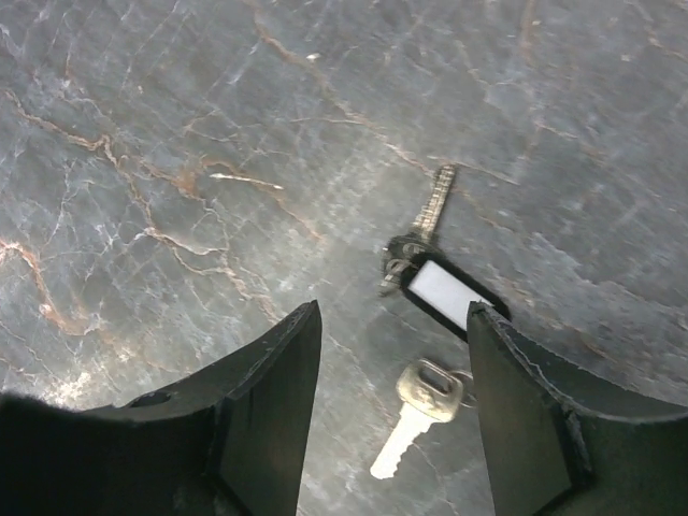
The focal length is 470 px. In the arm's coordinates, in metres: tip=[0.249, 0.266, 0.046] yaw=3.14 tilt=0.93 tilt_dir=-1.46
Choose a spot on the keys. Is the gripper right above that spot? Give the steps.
Keys: pixel (442, 292)
Going straight down, the gripper lands at: (408, 304)
Offset right in the picture ≈ 0.014 m
Offset up in the picture ≈ 0.004 m
Picture right, in the arm's axes = (cos(yaw), sin(yaw)) = (cos(3.14), sin(3.14)) = (-1.000, 0.002)
Picture up, in the arm's axes = (-sin(yaw), cos(yaw)) = (-0.002, -1.000)
Move = offset right × picture right + offset up × picture up = 0.014 × (-1.000, 0.002) + 0.004 × (-0.002, -1.000) = (-0.014, -0.004) m
Goal = tip + move = (0.249, 0.266) + (-0.014, -0.004) = (0.235, 0.262) m
Length of the move = √((-0.014)² + (-0.004)²) = 0.015 m
Lined up (within 0.02 m)? 0.015 < 0.02, so yes
